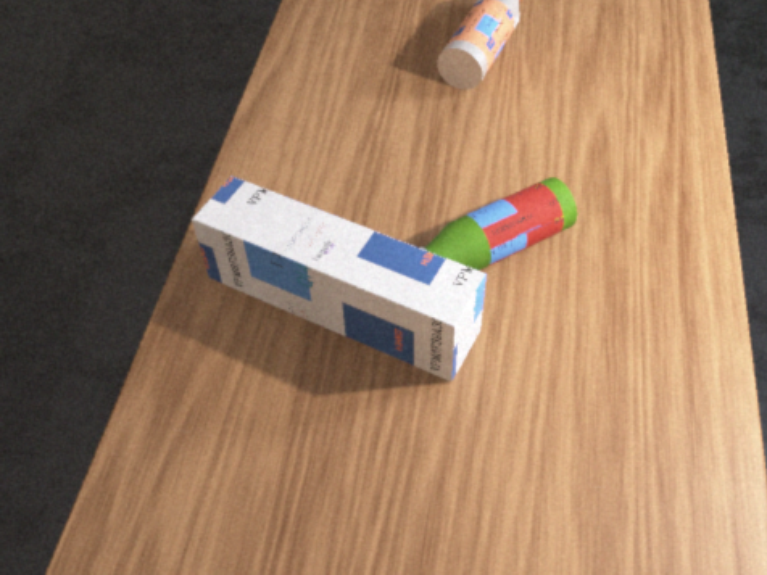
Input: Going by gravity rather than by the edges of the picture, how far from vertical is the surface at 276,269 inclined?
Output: 0 degrees
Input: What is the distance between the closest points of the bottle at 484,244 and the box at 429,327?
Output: 0.8 centimetres
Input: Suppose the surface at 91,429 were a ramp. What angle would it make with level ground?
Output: 0 degrees
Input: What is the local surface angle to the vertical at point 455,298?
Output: 90 degrees
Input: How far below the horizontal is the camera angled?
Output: 52 degrees
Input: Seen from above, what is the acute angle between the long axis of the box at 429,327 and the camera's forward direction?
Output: 60 degrees
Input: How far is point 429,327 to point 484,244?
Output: 11.4 centimetres
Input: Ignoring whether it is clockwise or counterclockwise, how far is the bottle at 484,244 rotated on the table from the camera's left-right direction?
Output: 29 degrees
